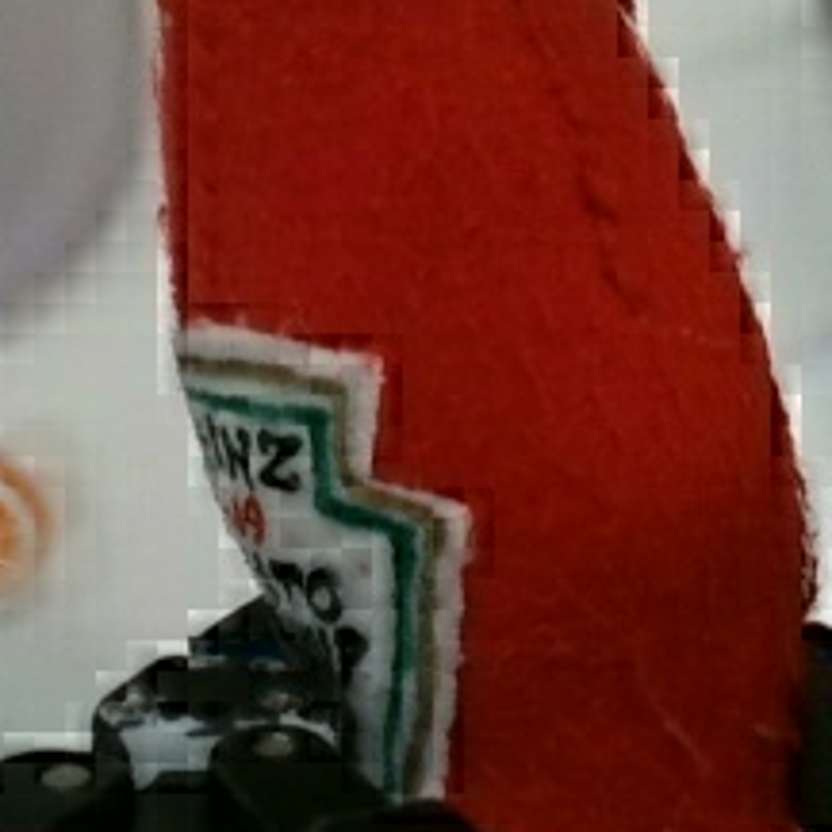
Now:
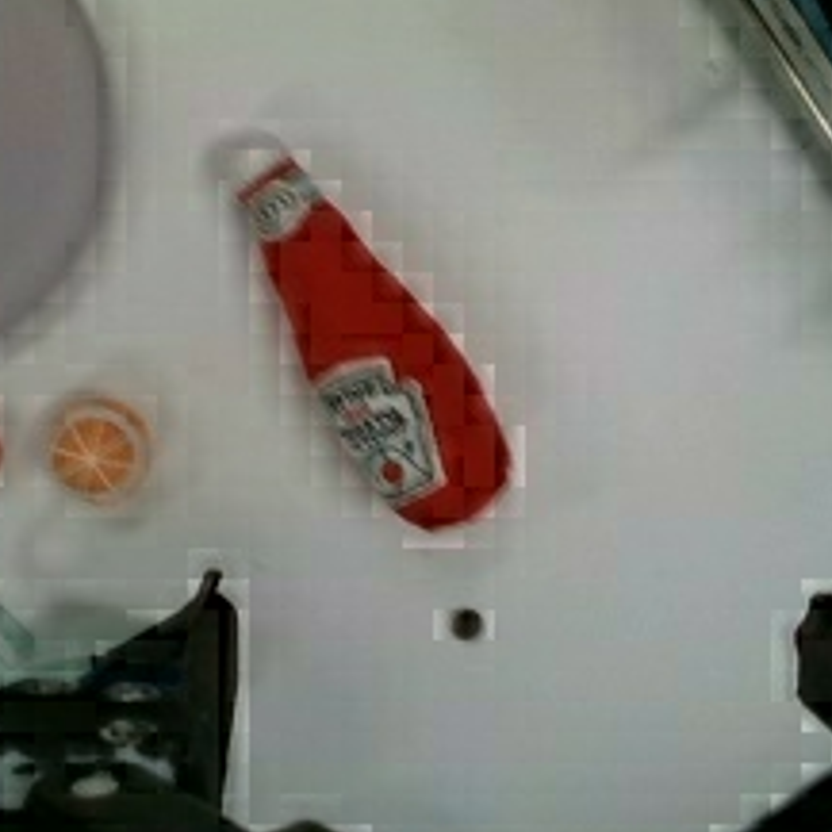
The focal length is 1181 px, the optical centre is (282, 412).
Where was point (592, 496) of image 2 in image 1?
hidden
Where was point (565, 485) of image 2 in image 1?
hidden
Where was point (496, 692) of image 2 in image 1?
hidden
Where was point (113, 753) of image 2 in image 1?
on the gripper
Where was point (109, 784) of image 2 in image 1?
on the gripper
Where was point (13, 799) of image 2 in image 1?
on the gripper
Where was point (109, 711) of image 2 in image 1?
on the gripper
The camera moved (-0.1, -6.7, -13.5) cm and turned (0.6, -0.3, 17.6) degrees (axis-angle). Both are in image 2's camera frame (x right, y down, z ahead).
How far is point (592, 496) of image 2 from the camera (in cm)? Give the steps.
In image 1: hidden, so can't triangulate
Depth by eye ≈ 53.3 cm
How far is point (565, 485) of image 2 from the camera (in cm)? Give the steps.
In image 1: hidden, so can't triangulate
Depth by eye ≈ 53.3 cm
